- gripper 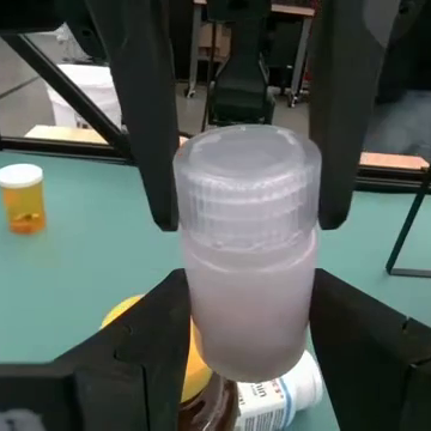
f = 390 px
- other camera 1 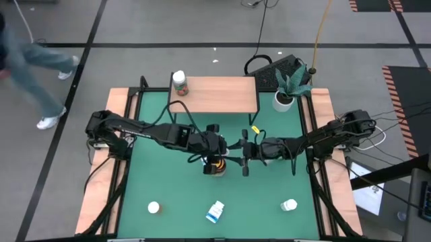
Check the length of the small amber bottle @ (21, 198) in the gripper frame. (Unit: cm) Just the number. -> 7.5
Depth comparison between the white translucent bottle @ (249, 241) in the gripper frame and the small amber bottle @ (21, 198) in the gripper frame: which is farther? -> small amber bottle
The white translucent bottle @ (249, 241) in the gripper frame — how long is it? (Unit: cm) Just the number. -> 6.5
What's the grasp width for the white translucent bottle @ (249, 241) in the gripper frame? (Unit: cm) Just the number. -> 3.1
